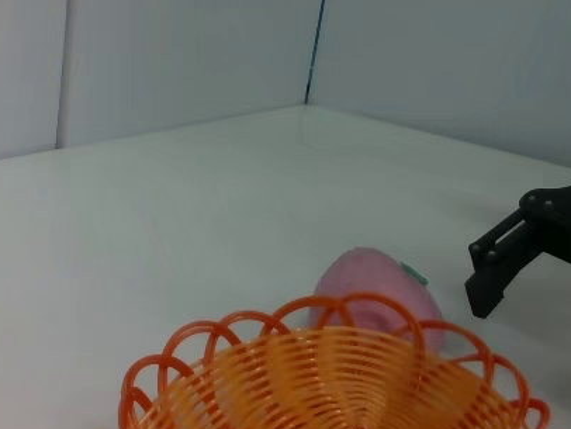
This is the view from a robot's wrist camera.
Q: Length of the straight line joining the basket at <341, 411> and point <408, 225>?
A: ~27.9 cm
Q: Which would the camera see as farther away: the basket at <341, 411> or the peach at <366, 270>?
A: the peach
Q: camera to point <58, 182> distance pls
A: ~58.6 cm
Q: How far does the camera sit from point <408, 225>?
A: ~60.7 cm
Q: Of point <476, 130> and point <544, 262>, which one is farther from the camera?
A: point <476, 130>
